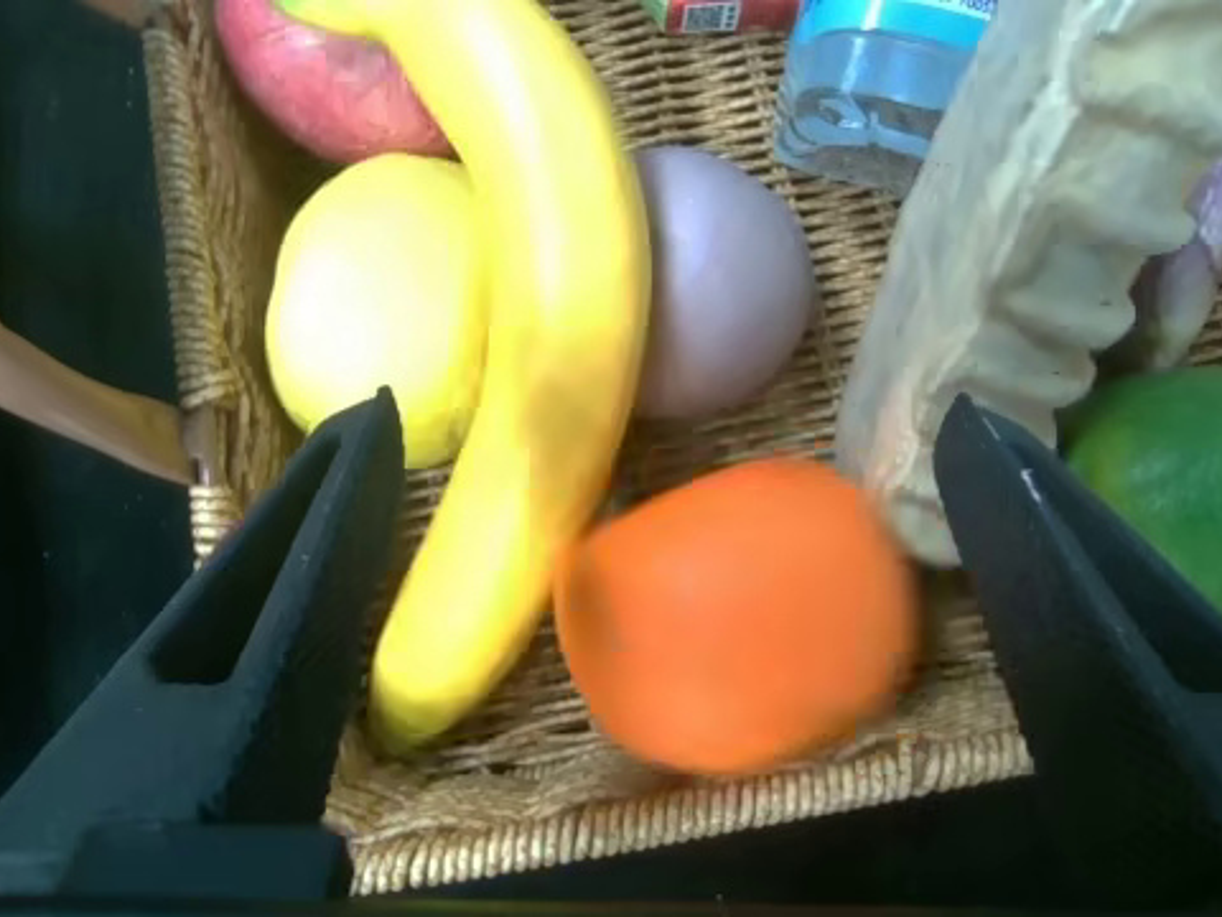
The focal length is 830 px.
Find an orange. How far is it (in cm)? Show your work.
Pixel: (739, 594)
Endpoints: (581, 691), (899, 555)
Apparent size = √((899 − 581)² + (691 − 555)²) = 346 px
Physical size ≈ 7.4 cm
Distance = focal length × physical size ÷ apparent size = 830 × 7.4 ÷ 346 = 17.8 cm
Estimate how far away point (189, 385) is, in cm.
18.7
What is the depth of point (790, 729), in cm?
16.4
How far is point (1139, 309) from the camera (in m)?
0.21
